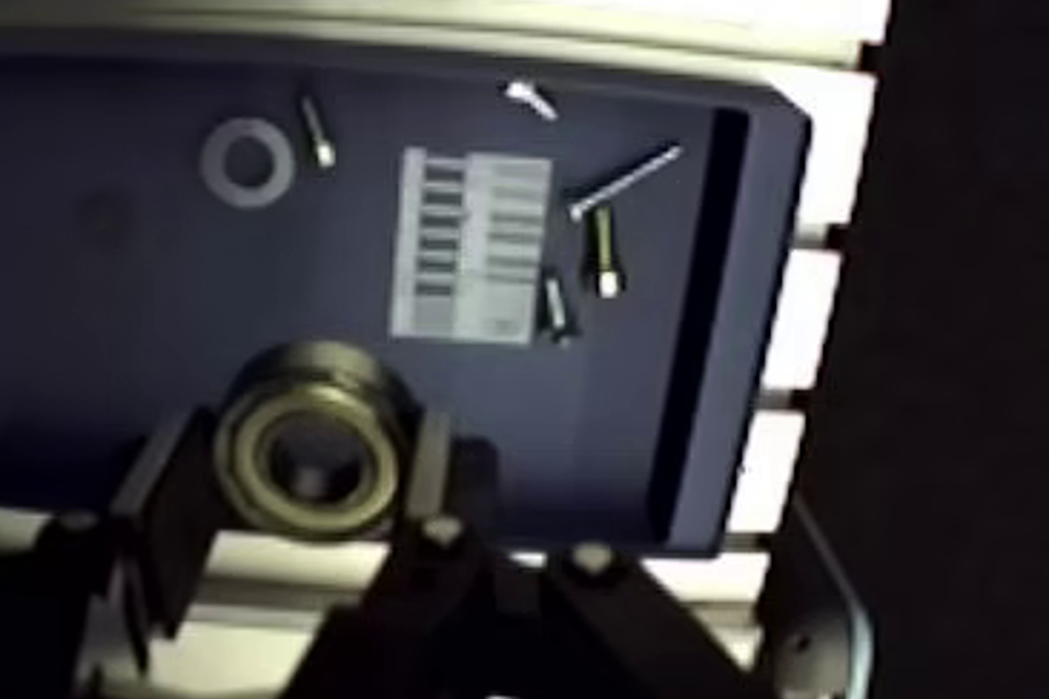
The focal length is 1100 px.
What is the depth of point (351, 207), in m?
0.269
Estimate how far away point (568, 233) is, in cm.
27.4
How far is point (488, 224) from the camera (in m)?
0.272
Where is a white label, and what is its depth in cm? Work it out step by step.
Location: (474, 199)
Edge pixels: (463, 338), (478, 153)
Size in the image = √((478 − 463)² + (338 − 153)²) = 186 px
Physical size ≈ 4.9 cm
Depth = focal length × physical size ÷ size in the image = 1100 × 4.9 ÷ 186 = 29.0 cm
